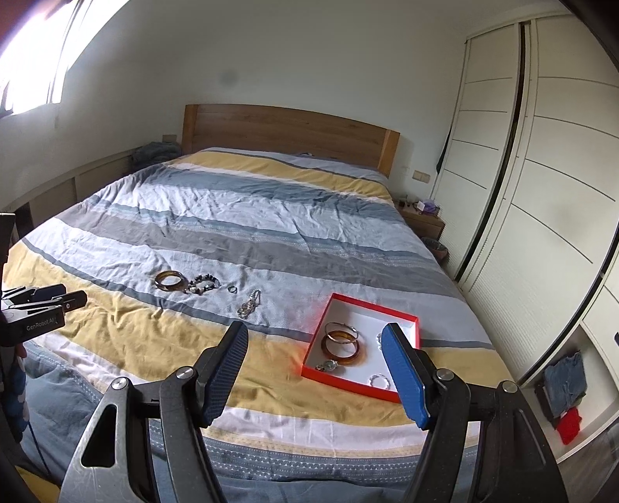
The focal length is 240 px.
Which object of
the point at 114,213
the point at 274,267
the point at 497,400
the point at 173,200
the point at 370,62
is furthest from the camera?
the point at 370,62

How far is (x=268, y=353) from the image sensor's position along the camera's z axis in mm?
402

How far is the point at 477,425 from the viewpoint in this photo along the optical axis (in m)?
0.28

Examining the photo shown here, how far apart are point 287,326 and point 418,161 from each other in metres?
2.03

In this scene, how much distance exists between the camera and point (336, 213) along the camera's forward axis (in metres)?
1.12

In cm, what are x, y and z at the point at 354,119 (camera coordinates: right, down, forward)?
(37.0, -110.2, 177.0)

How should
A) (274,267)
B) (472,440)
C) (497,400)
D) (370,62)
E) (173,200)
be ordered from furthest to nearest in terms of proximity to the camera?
(370,62)
(173,200)
(274,267)
(472,440)
(497,400)

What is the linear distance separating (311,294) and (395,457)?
0.40 meters

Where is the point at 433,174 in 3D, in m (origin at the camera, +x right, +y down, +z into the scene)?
(1.152, -0.736, 1.964)

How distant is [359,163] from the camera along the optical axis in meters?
1.90

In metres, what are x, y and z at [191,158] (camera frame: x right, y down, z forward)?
(-0.855, -0.687, 1.511)

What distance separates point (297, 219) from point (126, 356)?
781mm

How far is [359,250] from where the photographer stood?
821 millimetres

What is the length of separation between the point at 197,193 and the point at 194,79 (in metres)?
1.44

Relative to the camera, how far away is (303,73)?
62.65 inches

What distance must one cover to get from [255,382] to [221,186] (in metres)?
1.07

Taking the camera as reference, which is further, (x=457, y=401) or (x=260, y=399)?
(x=260, y=399)

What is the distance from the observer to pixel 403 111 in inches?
67.01

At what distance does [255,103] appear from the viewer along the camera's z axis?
1.71 meters

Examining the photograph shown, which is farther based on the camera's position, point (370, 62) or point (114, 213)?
point (370, 62)

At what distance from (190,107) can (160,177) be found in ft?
3.04

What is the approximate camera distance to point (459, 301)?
64.3cm
